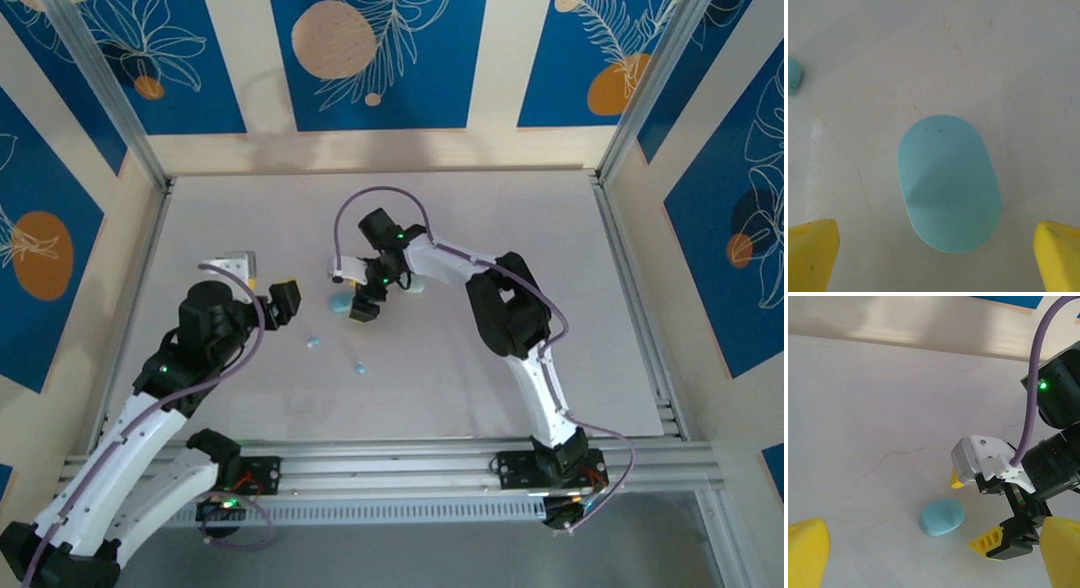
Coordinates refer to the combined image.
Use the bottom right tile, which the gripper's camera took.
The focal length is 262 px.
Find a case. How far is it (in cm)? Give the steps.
Location: (941, 516)
Endpoints: (920, 527), (962, 505)
Size in pixels = √((962 − 920)² + (527 − 505)²) = 47 px
Actual size ≈ 6.3 cm
Depth = focal length × actual size ÷ size in pixels = 262 × 6.3 ÷ 47 = 35.1 cm
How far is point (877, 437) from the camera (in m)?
0.42
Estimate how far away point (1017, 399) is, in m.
0.58
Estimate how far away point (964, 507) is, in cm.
37.9
